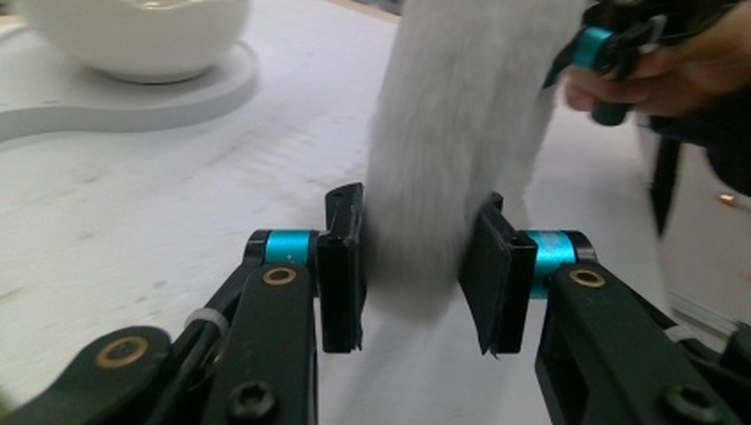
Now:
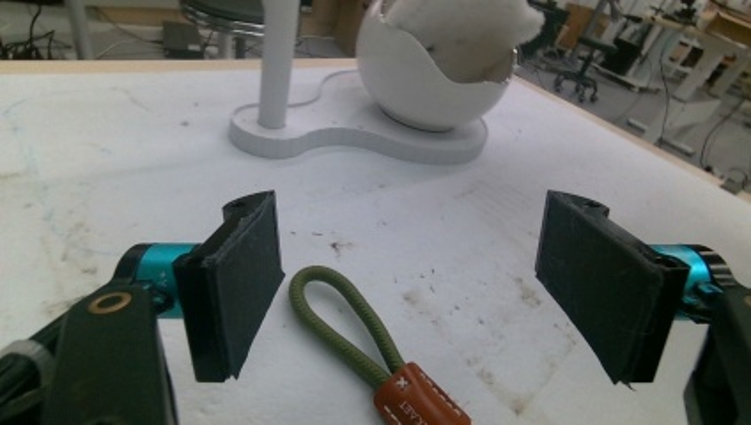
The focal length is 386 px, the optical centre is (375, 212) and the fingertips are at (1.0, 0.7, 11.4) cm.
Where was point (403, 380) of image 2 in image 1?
out of view
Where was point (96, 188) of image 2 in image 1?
out of view
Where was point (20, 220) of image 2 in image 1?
out of view
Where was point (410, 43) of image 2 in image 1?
out of view
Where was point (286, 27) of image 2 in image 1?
out of view
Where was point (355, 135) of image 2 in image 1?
[42, 116]
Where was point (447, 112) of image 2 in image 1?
[181, 50]
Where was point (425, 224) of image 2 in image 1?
[158, 215]
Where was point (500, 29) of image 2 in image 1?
out of view
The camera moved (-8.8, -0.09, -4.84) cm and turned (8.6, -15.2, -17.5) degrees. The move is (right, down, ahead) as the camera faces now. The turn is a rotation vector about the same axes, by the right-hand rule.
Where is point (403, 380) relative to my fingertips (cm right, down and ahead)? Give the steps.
Same point in image 1: out of view, so can't triangulate
Depth ≈ 15.2 cm
Right of the camera = (x - centre x) · depth / focal length = (403 - 375) · 15.2 / 386 = 1.1 cm
Down from the camera = (y - centre y) · depth / focal length = (380 - 212) · 15.2 / 386 = 6.6 cm
Offset = (right, down, depth) - fingertips = (1.1, 6.6, 15.2) - (1.0, 0.7, 11.4) = (0.1, 5.9, 3.8) cm
Between the fingers? no
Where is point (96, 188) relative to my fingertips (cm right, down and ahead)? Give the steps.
Same point in image 1: out of view, so can't triangulate
Depth ≈ 20.9 cm
Right of the camera ≈ -15.3 cm
Down from the camera ≈ -1.3 cm
Offset = (right, down, depth) - fingertips = (-15.3, -1.3, 20.9) - (1.0, 0.7, 11.4) = (-16.3, -2.0, 9.5) cm
Between the fingers? no
